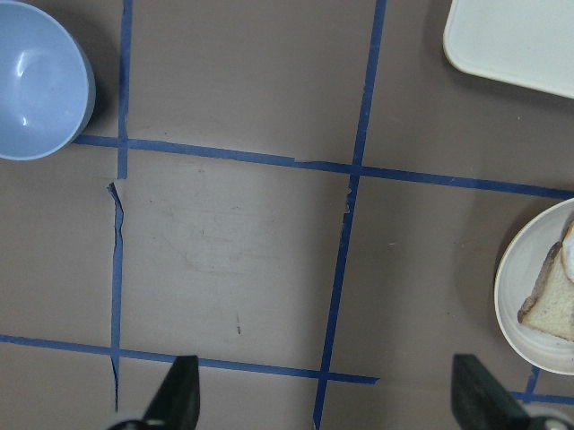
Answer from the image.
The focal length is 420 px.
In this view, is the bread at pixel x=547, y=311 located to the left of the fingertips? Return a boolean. false
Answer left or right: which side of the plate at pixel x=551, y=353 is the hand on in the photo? left
